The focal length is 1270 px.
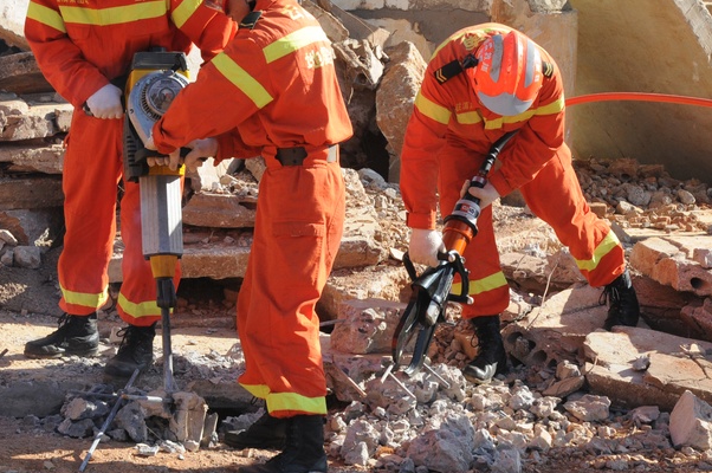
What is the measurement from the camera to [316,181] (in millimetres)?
4576

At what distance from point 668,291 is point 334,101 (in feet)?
8.86

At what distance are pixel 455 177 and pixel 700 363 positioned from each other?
1.40 meters

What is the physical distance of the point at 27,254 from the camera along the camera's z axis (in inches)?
270

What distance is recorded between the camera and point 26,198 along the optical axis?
22.8 feet

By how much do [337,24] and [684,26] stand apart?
7.79 ft

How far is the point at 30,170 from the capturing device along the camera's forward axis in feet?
22.8

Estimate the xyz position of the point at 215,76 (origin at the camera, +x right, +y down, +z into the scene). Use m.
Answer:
(-0.49, -0.56, 4.42)

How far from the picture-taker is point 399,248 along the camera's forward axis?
6.99 m

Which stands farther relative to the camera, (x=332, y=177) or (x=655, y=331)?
(x=655, y=331)

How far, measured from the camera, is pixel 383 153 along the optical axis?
8530mm

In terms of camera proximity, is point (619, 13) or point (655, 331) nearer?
point (655, 331)

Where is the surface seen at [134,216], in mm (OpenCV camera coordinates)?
(-946, -83, 5389)

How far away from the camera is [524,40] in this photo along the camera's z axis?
5.30 m

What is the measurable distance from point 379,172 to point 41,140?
2470 mm

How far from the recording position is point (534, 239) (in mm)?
7463

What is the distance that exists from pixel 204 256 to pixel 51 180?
1045mm

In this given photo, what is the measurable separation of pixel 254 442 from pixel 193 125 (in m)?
1.40

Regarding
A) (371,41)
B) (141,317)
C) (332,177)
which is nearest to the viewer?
(332,177)

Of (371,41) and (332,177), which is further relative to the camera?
(371,41)

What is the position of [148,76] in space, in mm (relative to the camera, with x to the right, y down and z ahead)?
(-806, -623, 4909)

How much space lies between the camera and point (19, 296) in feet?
21.9

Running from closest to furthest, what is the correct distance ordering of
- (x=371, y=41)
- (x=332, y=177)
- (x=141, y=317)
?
(x=332, y=177) < (x=141, y=317) < (x=371, y=41)
